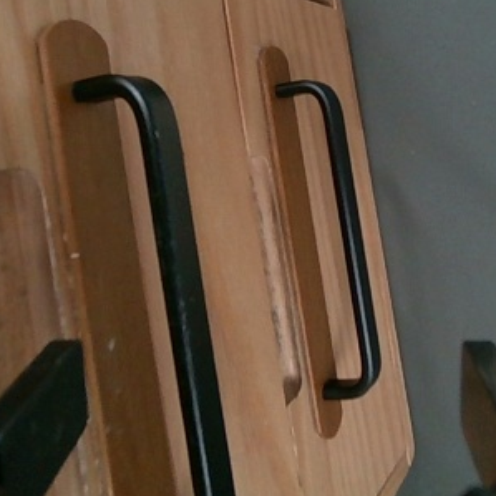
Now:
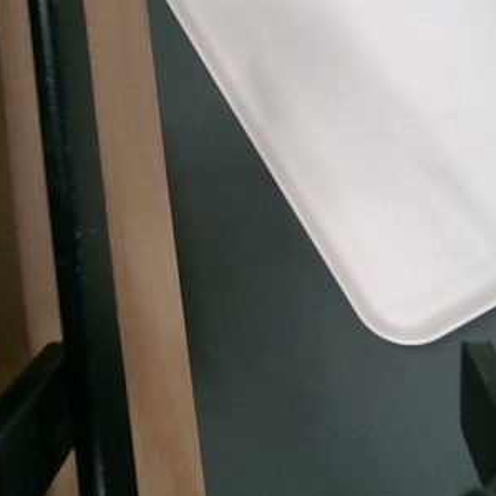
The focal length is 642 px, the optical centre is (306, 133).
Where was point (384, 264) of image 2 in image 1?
out of view
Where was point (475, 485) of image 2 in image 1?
on the gripper
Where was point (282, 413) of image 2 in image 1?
out of view
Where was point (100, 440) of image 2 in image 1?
moved
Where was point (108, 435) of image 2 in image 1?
moved
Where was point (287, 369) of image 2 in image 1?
out of view
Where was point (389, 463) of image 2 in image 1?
out of view
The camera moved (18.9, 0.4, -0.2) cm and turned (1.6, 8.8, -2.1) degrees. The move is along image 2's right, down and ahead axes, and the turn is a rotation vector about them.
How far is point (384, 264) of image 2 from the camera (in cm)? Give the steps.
Match in image 1: out of view, so can't triangulate
Estimated depth ≈ 38.9 cm
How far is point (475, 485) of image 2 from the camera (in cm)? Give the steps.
Match in image 1: it moves with the camera, so can't triangulate
Estimated depth ≈ 37.8 cm
